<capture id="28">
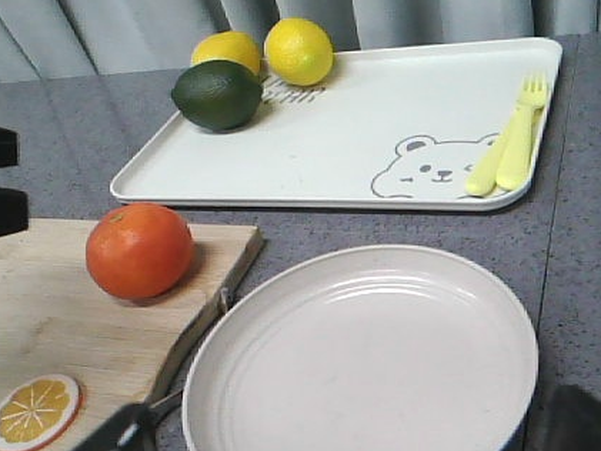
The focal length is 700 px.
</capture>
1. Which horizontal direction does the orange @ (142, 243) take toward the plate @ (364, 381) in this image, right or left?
Right.
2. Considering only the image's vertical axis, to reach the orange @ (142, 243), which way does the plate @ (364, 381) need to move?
Up.
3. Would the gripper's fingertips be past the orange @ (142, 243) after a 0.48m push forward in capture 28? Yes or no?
Yes.
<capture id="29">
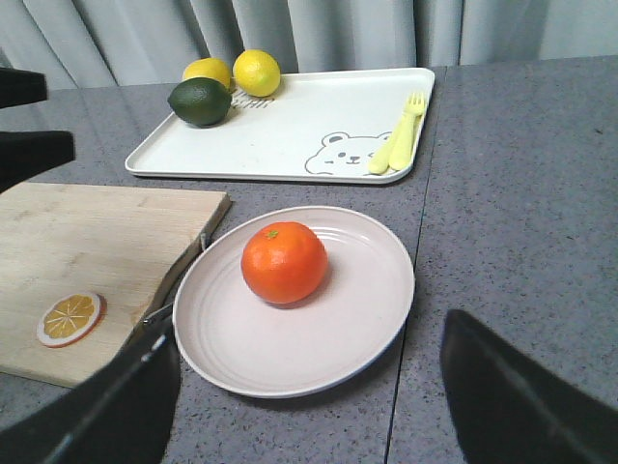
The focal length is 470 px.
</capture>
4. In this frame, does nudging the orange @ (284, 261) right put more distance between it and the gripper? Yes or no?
No.
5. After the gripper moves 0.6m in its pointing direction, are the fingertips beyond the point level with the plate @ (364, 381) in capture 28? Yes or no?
Yes.
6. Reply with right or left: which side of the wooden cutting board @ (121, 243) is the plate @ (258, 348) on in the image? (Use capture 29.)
Right.
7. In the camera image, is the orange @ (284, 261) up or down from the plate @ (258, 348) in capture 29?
Up.
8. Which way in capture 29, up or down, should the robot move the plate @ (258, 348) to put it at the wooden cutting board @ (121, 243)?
Up.
